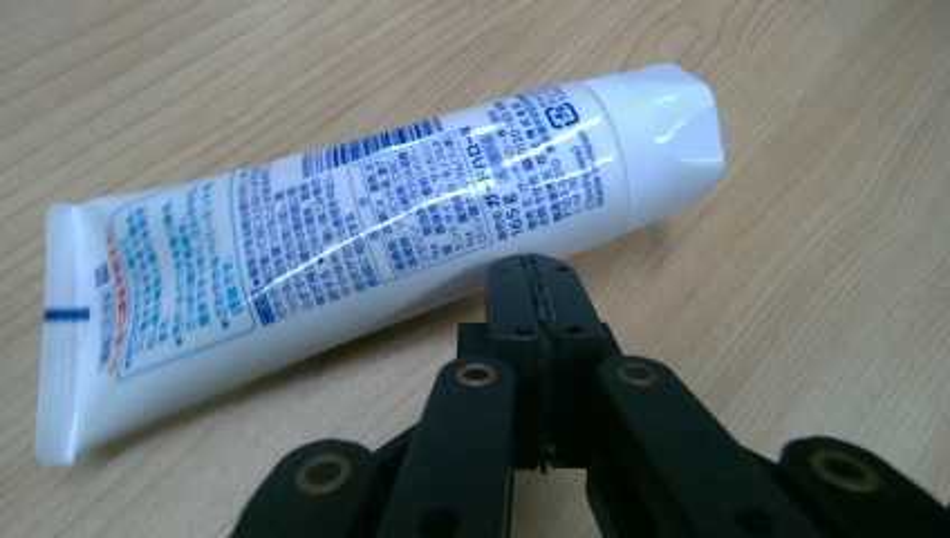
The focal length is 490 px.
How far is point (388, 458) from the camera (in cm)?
6.4
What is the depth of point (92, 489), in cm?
10.3
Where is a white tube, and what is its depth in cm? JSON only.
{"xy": [222, 274], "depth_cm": 10.0}
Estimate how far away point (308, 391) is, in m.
0.11
